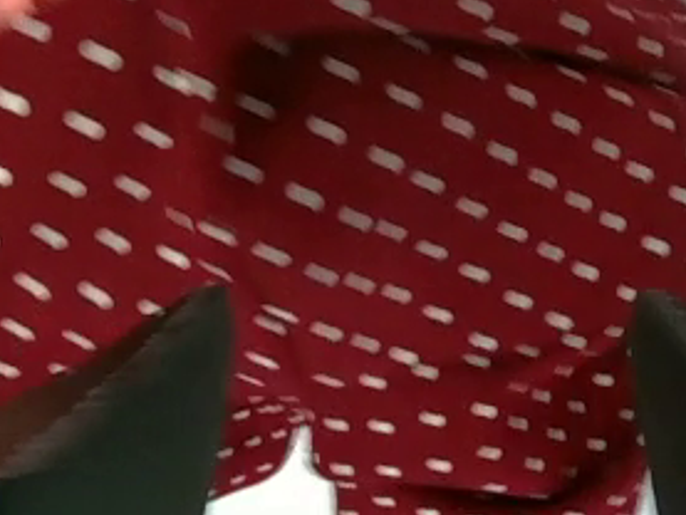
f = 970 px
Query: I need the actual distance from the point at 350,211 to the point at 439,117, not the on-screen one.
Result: It's about 0.030 metres.
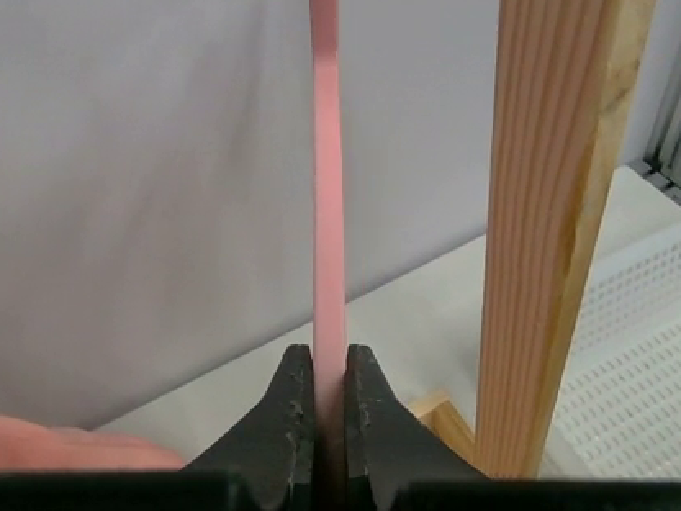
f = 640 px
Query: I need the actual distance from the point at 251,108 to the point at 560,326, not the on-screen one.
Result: It's about 0.310 metres.
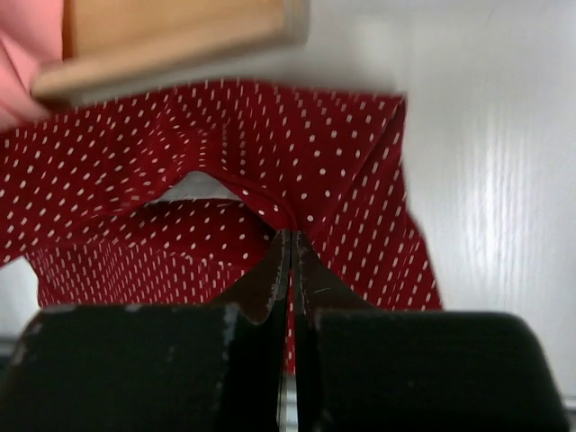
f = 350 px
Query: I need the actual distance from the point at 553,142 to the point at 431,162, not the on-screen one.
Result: It's about 0.083 metres.
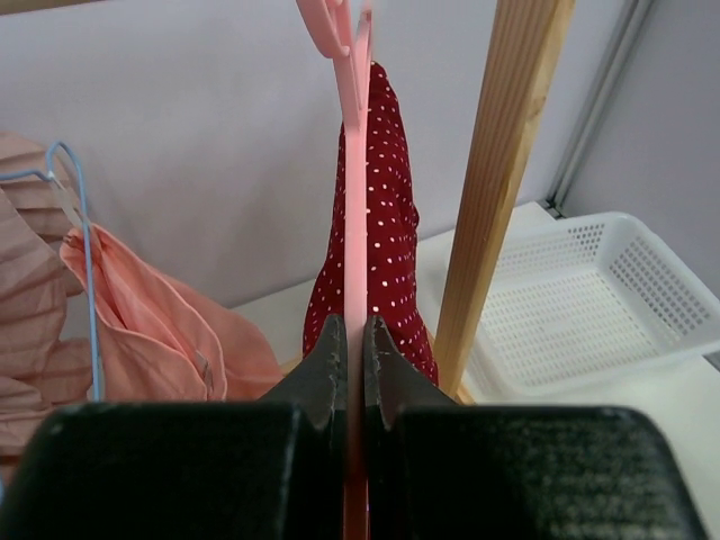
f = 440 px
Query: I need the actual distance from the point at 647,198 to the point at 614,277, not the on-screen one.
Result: It's about 0.146 metres.
